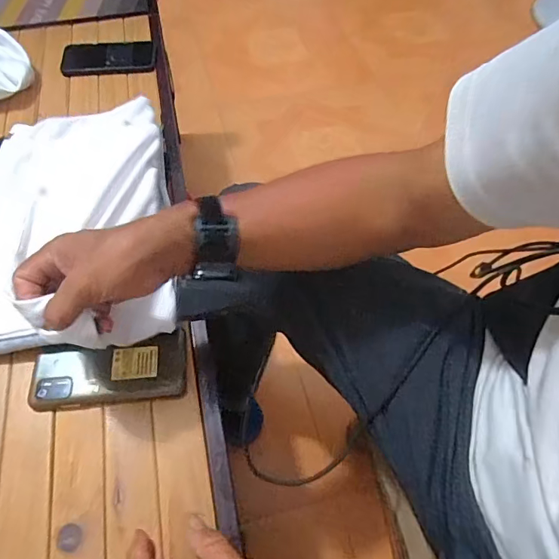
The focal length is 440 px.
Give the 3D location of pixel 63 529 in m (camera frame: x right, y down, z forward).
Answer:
(-0.197, 0.224, 0.421)

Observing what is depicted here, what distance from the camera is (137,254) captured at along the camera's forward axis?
1.128 feet

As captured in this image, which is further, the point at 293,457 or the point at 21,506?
the point at 293,457

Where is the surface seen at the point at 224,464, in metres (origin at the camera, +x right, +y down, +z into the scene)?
(-0.056, 0.178, 0.460)

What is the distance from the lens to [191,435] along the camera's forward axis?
46.4cm

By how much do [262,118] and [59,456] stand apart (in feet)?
3.269

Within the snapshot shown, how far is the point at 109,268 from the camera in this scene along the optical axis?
0.335 metres

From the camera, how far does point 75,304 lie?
33.7 centimetres

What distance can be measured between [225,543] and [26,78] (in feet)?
2.363

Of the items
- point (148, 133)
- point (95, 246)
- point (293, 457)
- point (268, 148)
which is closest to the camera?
point (95, 246)

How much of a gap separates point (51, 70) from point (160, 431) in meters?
0.617

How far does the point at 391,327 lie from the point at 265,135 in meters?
0.857

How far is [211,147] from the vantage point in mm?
1162

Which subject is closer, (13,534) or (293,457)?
(13,534)

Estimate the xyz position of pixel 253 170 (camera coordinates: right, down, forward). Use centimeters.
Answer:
(-7.1, -29.3, 115.0)

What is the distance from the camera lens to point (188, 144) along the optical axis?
45.19 inches

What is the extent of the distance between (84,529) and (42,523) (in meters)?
0.039

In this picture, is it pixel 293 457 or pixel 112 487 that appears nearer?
pixel 112 487

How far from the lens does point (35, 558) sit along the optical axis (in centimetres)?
40.9

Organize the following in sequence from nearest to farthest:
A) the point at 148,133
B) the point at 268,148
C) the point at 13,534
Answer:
the point at 13,534
the point at 148,133
the point at 268,148

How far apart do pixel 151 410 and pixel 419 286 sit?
1.037ft

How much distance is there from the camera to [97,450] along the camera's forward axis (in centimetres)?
45.2

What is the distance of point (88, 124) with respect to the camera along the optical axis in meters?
0.569
